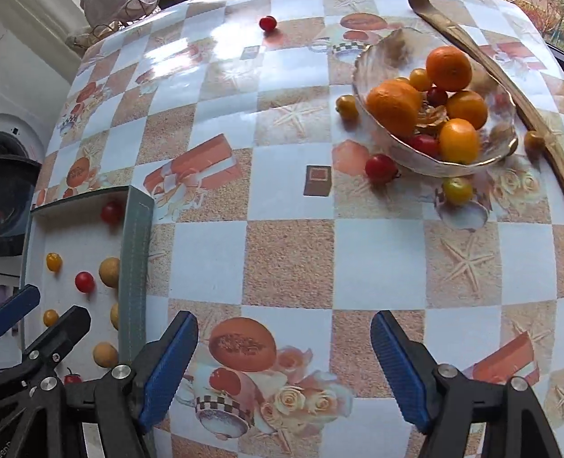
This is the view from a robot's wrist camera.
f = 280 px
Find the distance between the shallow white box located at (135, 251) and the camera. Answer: ~20.4 centimetres.
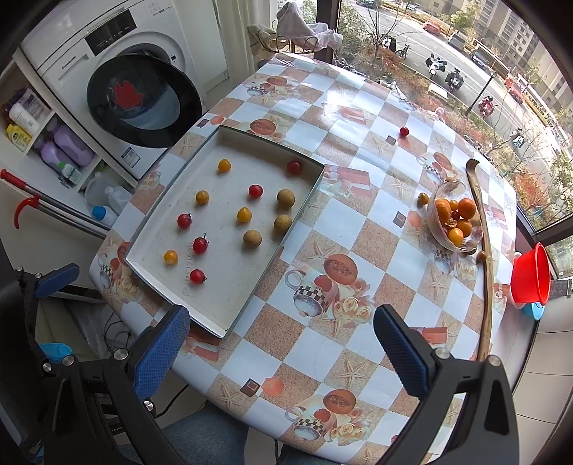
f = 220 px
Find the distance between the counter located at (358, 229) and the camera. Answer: ~32.3 centimetres.
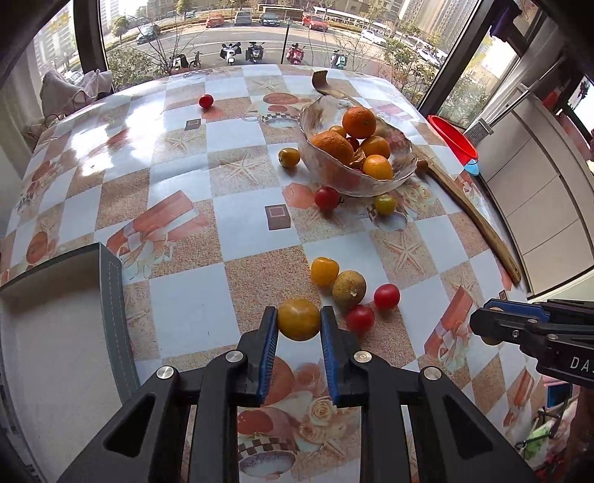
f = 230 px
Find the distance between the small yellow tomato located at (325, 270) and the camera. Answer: ~16.7 centimetres.
